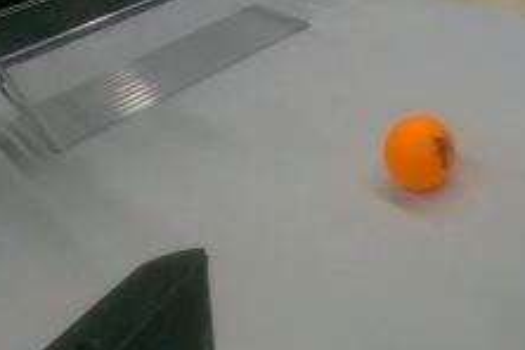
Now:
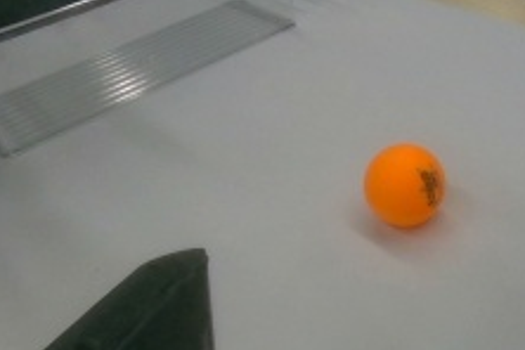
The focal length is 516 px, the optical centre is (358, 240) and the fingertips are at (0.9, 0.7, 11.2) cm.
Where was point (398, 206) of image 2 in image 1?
[414, 171]
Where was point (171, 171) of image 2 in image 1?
[208, 156]
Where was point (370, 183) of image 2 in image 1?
[389, 151]
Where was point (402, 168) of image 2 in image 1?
[417, 136]
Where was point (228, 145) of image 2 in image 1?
[257, 131]
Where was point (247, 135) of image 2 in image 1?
[273, 122]
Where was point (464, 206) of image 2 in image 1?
[475, 173]
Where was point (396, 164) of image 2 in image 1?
[412, 133]
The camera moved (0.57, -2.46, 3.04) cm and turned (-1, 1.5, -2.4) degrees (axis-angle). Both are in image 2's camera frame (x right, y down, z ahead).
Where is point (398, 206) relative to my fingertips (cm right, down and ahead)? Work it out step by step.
Same point in image 1: (414, 171)
Lens distortion: small
Corrected for the turn = (414, 171) rotated by (1, -1.5, 2.4) degrees = (404, 164)
Shift in y = 164 - 206 = -42 px
Pixels from centre = 164 - 240 = -76 px
Depth = (focal length * move down - pixels from centre * move ahead) / shift = (516 * (-2.46) - (-76) * 3.04) / (-42) = (-1269.36 - (-231.04)) / (-42) = -1038.32 / (-42) = 24.7 cm
Right of the camera = (x - centre x) * depth / focal length = (398 - 358) * 24.7 / 516 = 1.9 cm
Down from the camera = (y - centre y) * depth / focal length = (206 - 240) * 24.7 / 516 = -1.6 cm
From the fingertips = (right, down, depth) - fingertips = (1.9, -1.6, 24.7) - (0.9, 0.7, 11.2) = (1.0, -2.3, 13.5) cm
Would the fingertips close on that exact spot? no
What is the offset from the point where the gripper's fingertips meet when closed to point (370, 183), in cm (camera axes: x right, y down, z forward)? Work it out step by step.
Same point in image 1: (389, 151)
Lens distortion: small
Corrected for the turn = (389, 151) rotated by (1, -1.5, 2.4) degrees = (379, 143)
Shift in y = 143 - 183 = -40 px
Pixels from centre = 143 - 240 = -97 px
Depth = (focal length * move down - pixels from centre * move ahead) / shift = (516 * (-2.46) - (-97) * 3.04) / (-40) = (-1269.36 - (-294.88)) / (-40) = -974.48 / (-40) = 24.4 cm
Right of the camera = (x - centre x) * depth / focal length = (370 - 358) * 24.4 / 516 = 0.6 cm
Down from the camera = (y - centre y) * depth / focal length = (183 - 240) * 24.4 / 516 = -2.7 cm
From the fingertips = (right, down, depth) - fingertips = (0.6, -2.7, 24.4) - (0.9, 0.7, 11.2) = (-0.3, -3.4, 13.2) cm
Would the fingertips close on that exact spot? no
